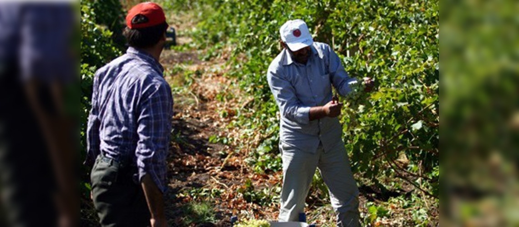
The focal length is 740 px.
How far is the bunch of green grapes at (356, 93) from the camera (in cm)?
475.4
